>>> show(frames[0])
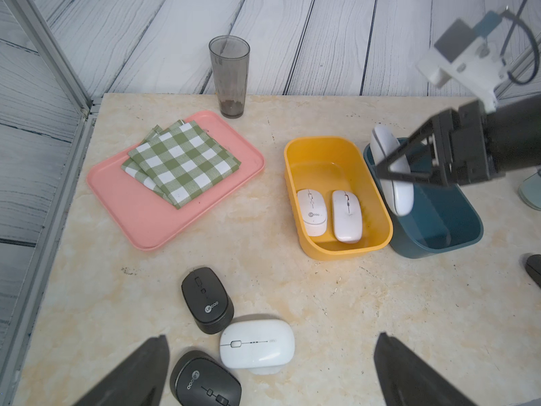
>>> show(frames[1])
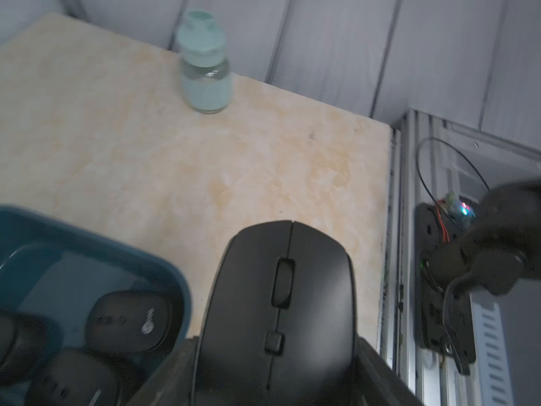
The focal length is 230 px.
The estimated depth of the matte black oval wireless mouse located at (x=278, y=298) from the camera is 7.9 centimeters.
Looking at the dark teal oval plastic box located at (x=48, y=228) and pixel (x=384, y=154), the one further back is pixel (x=384, y=154).
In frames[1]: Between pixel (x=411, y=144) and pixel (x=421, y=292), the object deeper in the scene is pixel (x=411, y=144).
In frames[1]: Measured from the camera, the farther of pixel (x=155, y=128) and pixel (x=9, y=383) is pixel (x=155, y=128).
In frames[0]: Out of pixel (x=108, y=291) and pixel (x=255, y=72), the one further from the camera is pixel (x=255, y=72).
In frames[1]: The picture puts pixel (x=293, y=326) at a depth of 7.4 centimeters.
